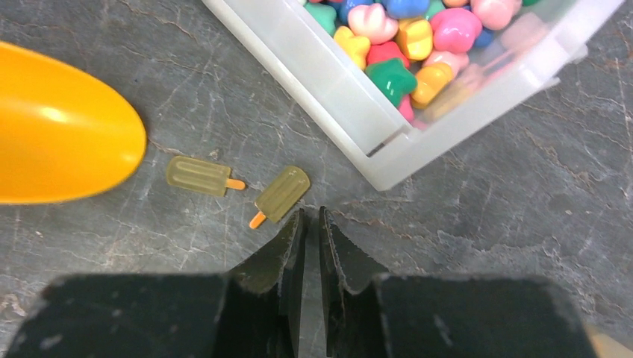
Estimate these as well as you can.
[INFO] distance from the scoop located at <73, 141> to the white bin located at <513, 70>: 16.7 cm
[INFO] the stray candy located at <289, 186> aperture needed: 1.5 cm
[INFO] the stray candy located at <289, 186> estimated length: 3.6 cm
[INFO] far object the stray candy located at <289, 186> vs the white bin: The stray candy
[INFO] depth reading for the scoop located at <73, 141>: 13.6 cm
